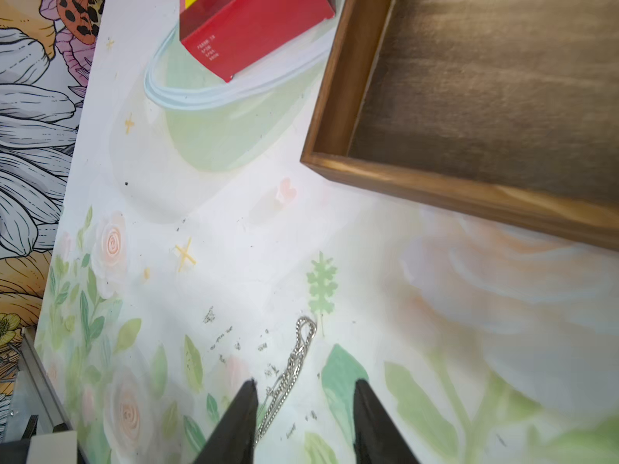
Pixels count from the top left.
| measured depth of the point at (x=598, y=50) | 11.2 centimetres |
| excess range of the point at (x=589, y=445) relative to the point at (x=368, y=418) | 3.2 centimetres |
| the point at (x=565, y=133) depth (from camera) | 11.4 centimetres |
| the point at (x=310, y=141) z distance from camera | 13.9 centimetres |
